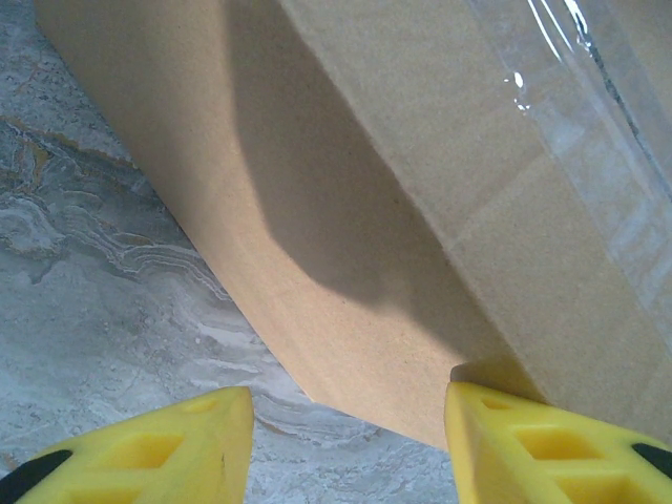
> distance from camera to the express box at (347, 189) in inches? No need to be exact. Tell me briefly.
Around 3 inches.
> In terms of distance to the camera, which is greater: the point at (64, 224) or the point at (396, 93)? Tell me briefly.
The point at (64, 224), it's more distant.
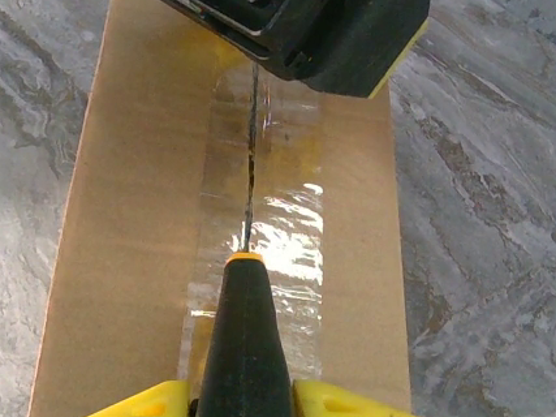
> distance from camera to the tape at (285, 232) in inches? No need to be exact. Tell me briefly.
Around 8 inches.
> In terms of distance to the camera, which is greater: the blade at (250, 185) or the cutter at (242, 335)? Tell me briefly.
The blade, it's more distant.
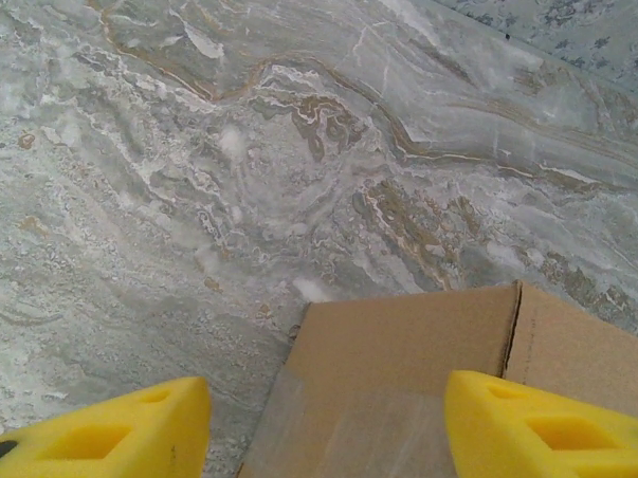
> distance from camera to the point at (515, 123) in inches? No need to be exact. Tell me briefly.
Around 14 inches.
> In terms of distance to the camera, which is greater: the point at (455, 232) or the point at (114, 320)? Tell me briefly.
The point at (455, 232), it's more distant.
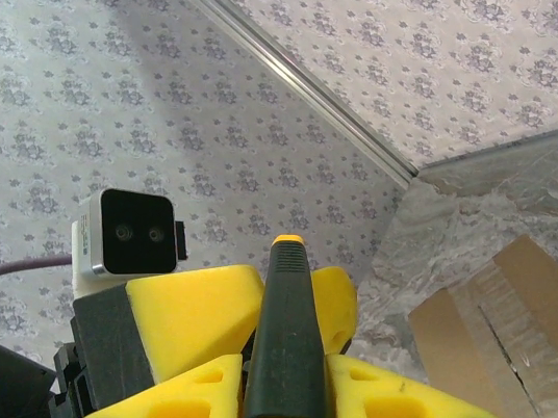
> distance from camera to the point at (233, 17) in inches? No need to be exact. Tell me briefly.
Around 31 inches.
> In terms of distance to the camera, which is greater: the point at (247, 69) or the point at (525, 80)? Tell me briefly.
The point at (247, 69), it's more distant.
